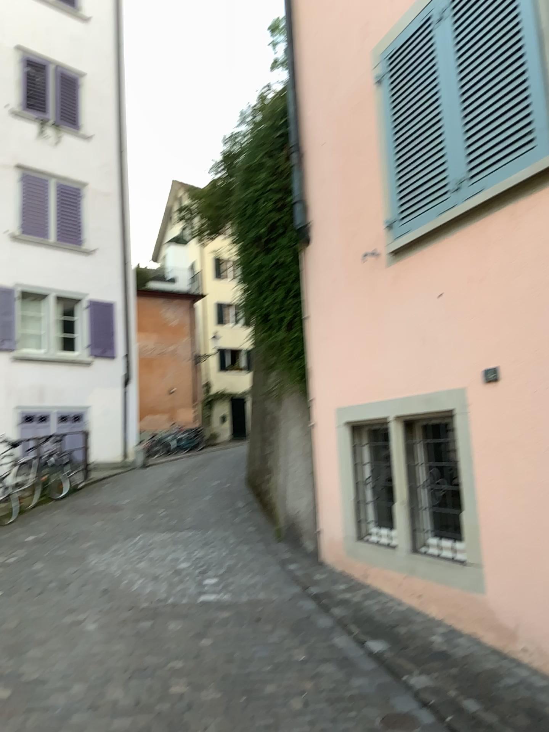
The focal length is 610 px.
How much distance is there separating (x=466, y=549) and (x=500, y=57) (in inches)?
112

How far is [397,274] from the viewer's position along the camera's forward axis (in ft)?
14.3

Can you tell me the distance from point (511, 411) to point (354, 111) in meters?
2.84

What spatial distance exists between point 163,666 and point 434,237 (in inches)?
121

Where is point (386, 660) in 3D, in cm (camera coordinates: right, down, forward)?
(62, 166, 341)

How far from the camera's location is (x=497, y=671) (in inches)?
124

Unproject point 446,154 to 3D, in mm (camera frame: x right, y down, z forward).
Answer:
(1068, -1312, 3824)

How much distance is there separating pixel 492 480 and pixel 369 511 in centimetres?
161

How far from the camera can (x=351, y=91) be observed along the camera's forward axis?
4926 mm

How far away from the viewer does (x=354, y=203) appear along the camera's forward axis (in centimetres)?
488

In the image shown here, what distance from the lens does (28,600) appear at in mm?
4480

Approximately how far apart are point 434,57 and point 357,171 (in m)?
1.08

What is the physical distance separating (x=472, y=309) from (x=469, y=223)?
20.8 inches

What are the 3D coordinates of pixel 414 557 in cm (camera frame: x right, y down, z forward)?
(95, 132, 416)

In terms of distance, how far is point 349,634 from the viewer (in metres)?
3.78

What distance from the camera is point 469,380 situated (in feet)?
11.9

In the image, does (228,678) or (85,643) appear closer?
(228,678)

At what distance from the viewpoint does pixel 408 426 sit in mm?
4281

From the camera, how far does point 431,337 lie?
13.0 feet
